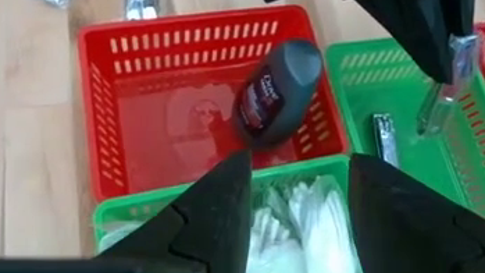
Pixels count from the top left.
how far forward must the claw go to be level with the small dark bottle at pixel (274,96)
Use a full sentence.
Along the gripper's pointing direction, the small dark bottle at pixel (274,96) lies ahead of the fingertips by 0.138 metres.
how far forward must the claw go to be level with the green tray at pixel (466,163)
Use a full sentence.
Along the gripper's pointing direction, the green tray at pixel (466,163) lies ahead of the fingertips by 0.201 metres.
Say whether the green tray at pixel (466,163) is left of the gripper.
no
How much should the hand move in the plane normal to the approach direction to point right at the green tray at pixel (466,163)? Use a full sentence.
To center the green tray at pixel (466,163) on the tool axis, the gripper moves 0.146 metres to the right and 0.115 metres down.
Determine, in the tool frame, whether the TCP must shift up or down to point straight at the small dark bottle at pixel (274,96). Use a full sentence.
For pointing at the small dark bottle at pixel (274,96), the required vertical shift in the tool frame is down.
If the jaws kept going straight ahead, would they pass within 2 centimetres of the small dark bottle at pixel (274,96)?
no
